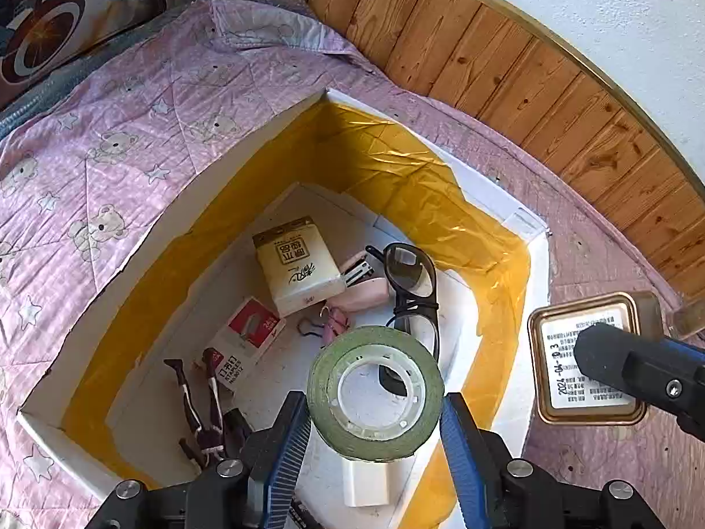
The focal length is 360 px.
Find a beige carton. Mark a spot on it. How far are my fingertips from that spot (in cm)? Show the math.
Where the fingertips would meet: at (373, 401), depth: about 13.1 cm
Beige carton: at (297, 264), depth: about 26.0 cm
Forward = object depth - fingertip depth = 26.0 - 13.1 = 12.9 cm
Right of the fingertips: about -5.7 cm
Down from the fingertips: about -6.8 cm
Straight-line distance = sqrt(forward^2 + right^2 + down^2) = sqrt(12.9^2 + (-5.7)^2 + (-6.8)^2) = 15.7 cm
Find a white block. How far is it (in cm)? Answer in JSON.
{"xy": [369, 483], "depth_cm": 22.8}
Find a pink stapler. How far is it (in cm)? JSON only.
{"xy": [366, 290], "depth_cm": 29.2}
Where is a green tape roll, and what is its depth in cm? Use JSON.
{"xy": [404, 356], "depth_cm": 12.5}
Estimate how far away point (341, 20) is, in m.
0.46
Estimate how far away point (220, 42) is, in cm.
39.6
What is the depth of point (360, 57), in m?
0.48
